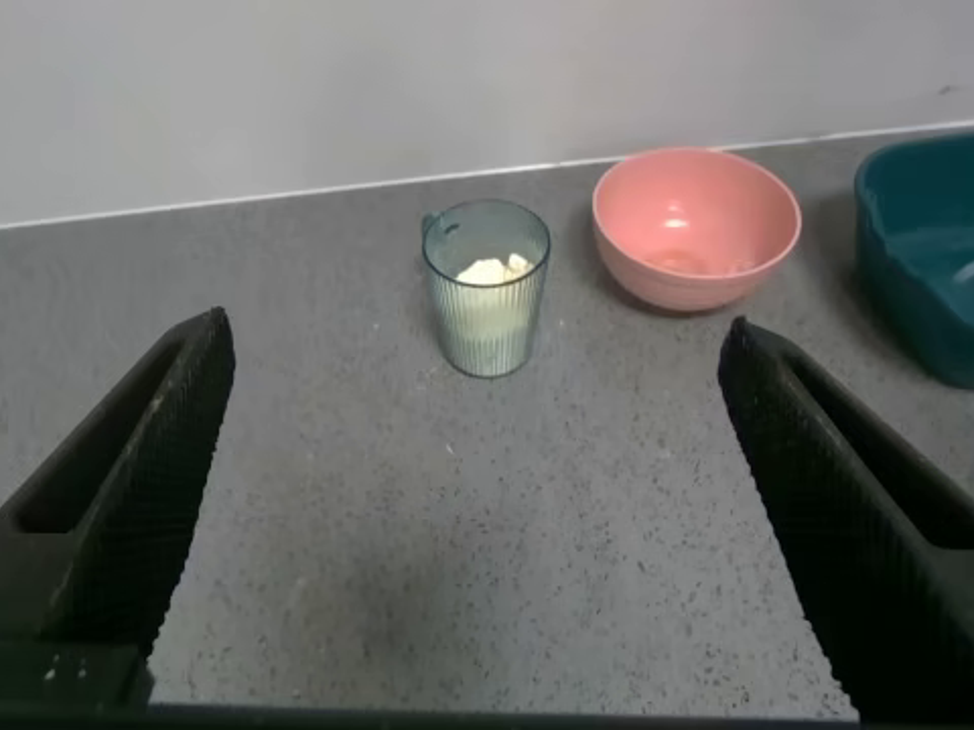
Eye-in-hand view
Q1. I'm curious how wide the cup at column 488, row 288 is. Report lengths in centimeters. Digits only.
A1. 7.3

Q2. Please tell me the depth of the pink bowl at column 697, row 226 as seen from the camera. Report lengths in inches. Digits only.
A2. 21.1

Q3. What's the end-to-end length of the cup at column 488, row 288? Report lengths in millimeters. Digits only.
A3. 129

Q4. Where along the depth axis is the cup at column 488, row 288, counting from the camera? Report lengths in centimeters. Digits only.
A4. 40.7

